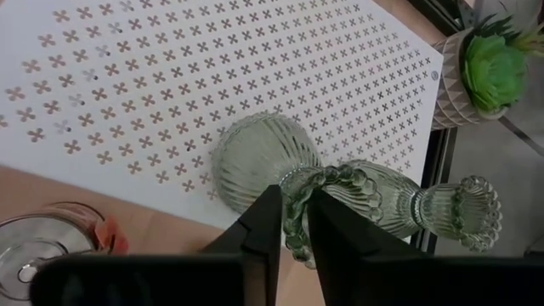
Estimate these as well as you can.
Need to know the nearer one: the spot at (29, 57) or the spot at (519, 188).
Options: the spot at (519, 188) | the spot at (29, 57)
the spot at (29, 57)
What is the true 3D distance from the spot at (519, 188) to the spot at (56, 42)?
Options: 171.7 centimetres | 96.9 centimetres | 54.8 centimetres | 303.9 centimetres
303.9 centimetres
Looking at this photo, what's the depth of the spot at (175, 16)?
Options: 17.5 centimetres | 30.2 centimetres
17.5 centimetres
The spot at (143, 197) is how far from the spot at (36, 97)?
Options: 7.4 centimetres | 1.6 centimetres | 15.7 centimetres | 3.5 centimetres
7.4 centimetres
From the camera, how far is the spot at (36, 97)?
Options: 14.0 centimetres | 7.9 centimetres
14.0 centimetres
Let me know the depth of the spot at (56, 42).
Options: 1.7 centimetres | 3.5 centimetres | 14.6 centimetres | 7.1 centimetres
14.6 centimetres
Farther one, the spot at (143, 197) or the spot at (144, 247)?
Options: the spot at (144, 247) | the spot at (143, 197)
the spot at (144, 247)
